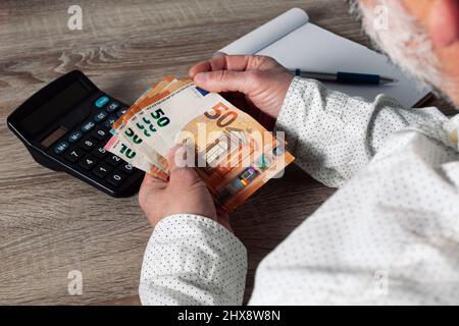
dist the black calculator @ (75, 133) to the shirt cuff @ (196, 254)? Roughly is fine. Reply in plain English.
About 185 mm, straight-line.
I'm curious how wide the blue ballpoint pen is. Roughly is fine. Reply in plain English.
Looks like 11 mm.
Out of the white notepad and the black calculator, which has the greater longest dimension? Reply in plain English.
The white notepad, at its longest.
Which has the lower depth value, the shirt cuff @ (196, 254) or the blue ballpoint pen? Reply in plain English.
The shirt cuff is closer.
